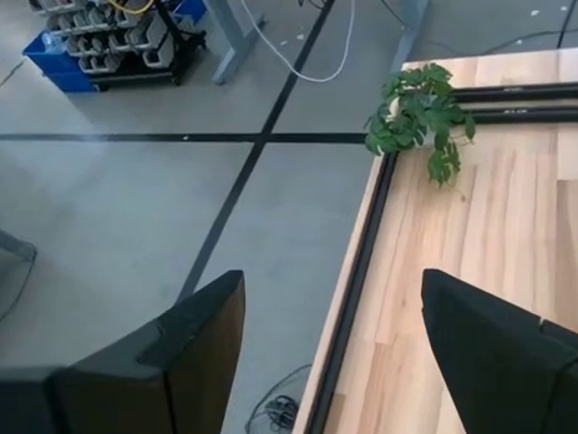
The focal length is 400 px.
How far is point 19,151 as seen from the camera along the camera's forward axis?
3139 mm

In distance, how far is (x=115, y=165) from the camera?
2601mm

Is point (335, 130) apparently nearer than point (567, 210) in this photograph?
No

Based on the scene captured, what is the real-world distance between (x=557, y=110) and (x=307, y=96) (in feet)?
5.84

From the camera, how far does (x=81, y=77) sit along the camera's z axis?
10.452 feet

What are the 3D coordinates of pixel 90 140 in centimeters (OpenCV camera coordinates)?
(-140.1, -54.1, 287.8)

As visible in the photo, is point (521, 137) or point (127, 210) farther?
point (127, 210)

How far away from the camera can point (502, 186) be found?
0.61 metres

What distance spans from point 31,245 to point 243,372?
66.40 inches

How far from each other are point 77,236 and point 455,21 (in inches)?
95.99

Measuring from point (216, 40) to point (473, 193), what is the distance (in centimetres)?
290.2

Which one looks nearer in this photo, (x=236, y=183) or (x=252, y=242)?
(x=252, y=242)

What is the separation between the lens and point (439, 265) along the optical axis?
57.9 cm

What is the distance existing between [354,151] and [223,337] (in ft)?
6.25

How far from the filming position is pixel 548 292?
505 millimetres

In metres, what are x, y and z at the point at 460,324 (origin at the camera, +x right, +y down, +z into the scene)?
(0.037, 0.023, 0.085)

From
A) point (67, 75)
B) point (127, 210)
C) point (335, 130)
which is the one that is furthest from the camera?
point (67, 75)

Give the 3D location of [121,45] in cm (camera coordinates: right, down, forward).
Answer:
(-113.2, -115.9, 275.3)

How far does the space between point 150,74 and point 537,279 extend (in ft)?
9.55

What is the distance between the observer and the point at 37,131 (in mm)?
3231

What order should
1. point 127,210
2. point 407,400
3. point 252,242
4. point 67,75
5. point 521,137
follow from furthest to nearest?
point 67,75 > point 127,210 > point 252,242 > point 521,137 > point 407,400

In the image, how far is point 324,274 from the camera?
1611mm

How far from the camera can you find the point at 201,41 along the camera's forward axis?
3015mm
